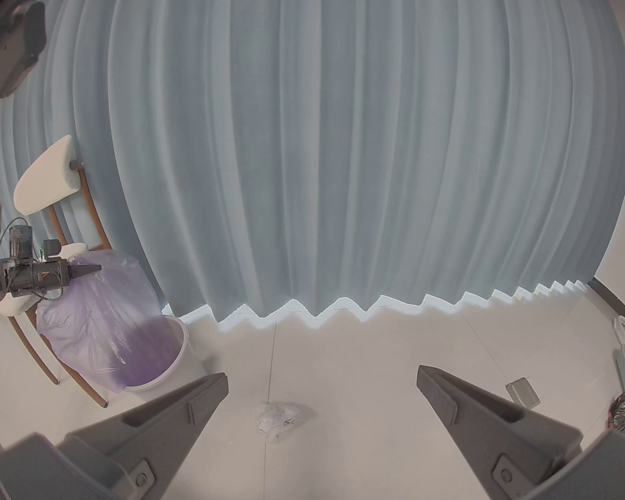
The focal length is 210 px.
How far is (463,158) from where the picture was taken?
50.4cm

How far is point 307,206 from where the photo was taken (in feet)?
1.854

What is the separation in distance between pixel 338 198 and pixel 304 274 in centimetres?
26.5

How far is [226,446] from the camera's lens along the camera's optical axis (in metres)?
0.365

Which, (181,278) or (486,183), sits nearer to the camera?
(486,183)

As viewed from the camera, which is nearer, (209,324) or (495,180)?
(495,180)

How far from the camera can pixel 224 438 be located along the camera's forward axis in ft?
1.259

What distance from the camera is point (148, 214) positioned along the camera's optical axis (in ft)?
1.912

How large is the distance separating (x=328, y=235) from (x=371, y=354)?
41.1 centimetres

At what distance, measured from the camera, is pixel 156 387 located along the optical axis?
0.312 metres

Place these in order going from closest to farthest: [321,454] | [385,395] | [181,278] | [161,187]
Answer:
[321,454]
[385,395]
[161,187]
[181,278]

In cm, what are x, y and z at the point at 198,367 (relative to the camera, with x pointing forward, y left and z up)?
(45.6, 30.6, -29.8)

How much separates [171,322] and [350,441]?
1.821ft

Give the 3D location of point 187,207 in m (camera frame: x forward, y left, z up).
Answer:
(0.546, 0.357, 0.128)

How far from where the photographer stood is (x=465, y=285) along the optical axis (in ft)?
2.316

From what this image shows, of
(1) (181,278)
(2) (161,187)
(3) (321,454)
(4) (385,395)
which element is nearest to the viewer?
(3) (321,454)

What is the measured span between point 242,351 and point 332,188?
59.8cm

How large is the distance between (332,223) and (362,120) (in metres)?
0.298

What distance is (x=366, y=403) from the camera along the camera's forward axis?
46.7 cm

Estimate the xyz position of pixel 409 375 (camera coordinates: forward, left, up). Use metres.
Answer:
(0.524, -0.296, -0.379)

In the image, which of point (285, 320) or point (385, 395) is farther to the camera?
point (285, 320)

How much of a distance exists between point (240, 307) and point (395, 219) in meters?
0.668

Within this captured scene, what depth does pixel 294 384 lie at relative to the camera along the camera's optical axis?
535mm
